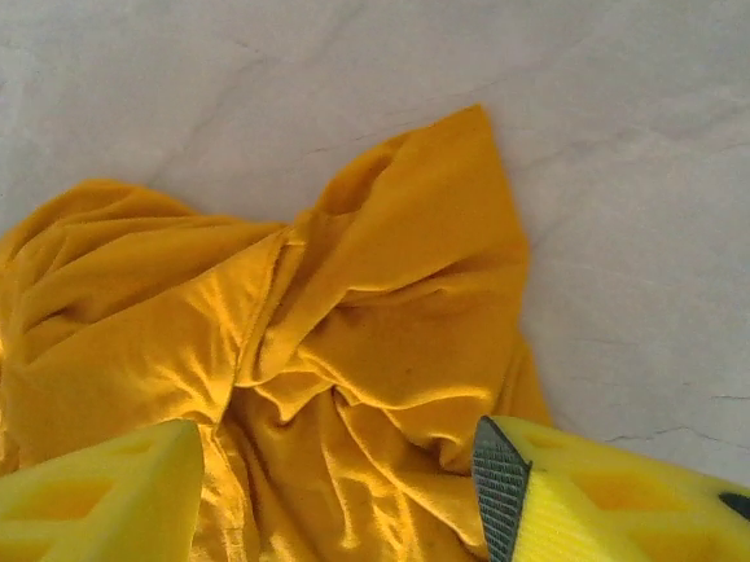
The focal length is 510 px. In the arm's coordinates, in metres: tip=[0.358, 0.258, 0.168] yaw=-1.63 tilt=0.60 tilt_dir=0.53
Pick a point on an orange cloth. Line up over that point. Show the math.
Orange cloth: pixel (337, 347)
Going straight down, the gripper lands at: (446, 346)
Gap right in the image ≈ -0.043 m
Gap up in the image ≈ -0.001 m
Image right, in the arm's axes = (cos(yaw), sin(yaw)) = (cos(-1.63), sin(-1.63)) = (-0.059, -0.998)
Image up, in the arm's axes = (-sin(yaw), cos(yaw)) = (0.998, -0.059)
Move = gap right × image right + gap up × image up = -0.043 × (-0.059, -0.998) + (-0.001) × (0.998, -0.059) = (0.002, 0.043) m
Target = tip + move = (0.358, 0.258) + (0.002, 0.043) = (0.360, 0.301) m
Distance to move = √(0.002² + 0.043²) = 0.043 m
Already lined up (within 0.02 m)? 0.043 ≥ 0.02, so no
